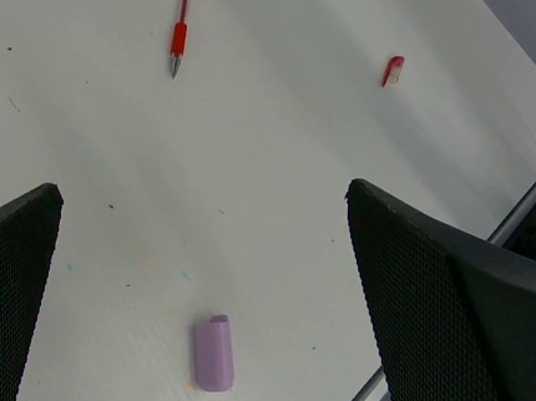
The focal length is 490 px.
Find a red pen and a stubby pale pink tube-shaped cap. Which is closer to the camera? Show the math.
Red pen: pixel (180, 30), depth ≈ 41.0 cm
Stubby pale pink tube-shaped cap: pixel (211, 335), depth ≈ 30.9 cm
Comparison: 30.9 < 41.0
Closer: stubby pale pink tube-shaped cap
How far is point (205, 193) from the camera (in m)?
0.365
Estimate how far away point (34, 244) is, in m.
0.128
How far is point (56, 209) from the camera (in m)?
0.150
